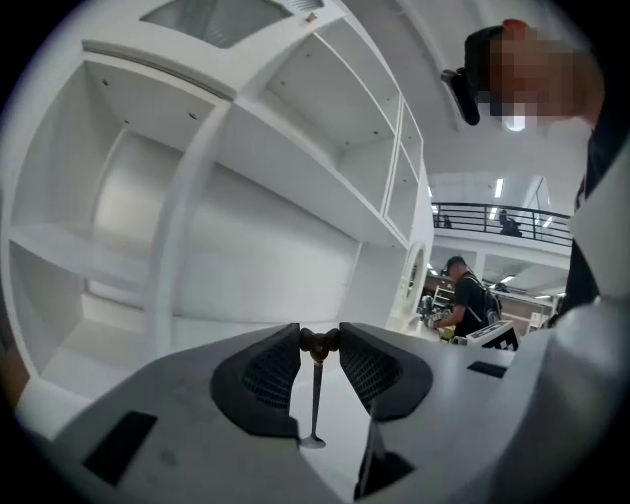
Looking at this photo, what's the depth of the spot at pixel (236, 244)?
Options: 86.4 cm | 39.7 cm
39.7 cm
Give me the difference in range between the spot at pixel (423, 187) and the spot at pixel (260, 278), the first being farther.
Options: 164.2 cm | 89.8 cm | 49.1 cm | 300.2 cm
89.8 cm
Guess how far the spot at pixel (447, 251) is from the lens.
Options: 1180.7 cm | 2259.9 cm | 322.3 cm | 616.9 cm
322.3 cm
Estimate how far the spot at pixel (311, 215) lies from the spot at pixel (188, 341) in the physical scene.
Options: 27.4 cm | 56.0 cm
56.0 cm
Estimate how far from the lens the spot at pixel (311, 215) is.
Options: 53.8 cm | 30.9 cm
53.8 cm
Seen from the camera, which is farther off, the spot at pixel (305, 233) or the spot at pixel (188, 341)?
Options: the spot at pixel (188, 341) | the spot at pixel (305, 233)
the spot at pixel (305, 233)
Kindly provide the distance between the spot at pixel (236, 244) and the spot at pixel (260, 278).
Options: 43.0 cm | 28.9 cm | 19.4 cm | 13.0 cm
13.0 cm
